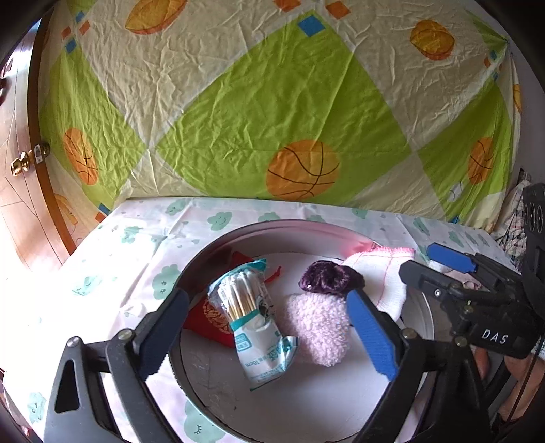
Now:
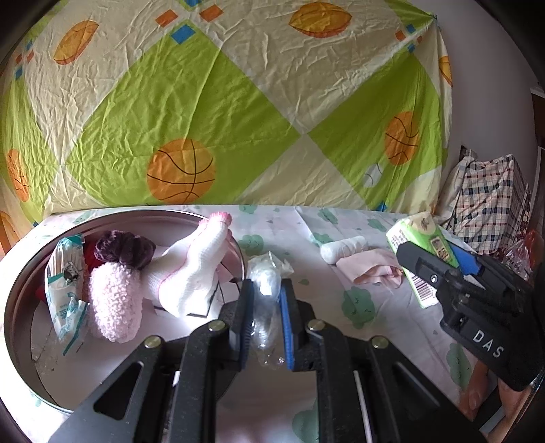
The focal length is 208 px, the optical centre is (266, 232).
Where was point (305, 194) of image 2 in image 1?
[403, 202]
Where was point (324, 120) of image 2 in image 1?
[431, 141]
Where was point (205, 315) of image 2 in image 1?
hidden
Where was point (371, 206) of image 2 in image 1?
[448, 218]
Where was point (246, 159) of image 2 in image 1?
[366, 168]
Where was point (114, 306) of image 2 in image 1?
[338, 337]
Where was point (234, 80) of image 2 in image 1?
[366, 90]
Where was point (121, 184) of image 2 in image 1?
[233, 176]
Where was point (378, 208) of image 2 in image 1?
[453, 220]
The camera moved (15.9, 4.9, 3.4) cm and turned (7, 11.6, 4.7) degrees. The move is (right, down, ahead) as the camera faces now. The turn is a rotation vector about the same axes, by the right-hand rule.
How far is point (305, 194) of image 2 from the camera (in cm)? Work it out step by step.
Match in image 1: (403, 202)
Lens distortion: too large to triangulate
Depth by eye ≈ 48.9 cm
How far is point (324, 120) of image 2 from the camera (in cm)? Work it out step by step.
Match in image 1: (431, 141)
Lens distortion: too large to triangulate
Depth by eye ≈ 38.6 cm
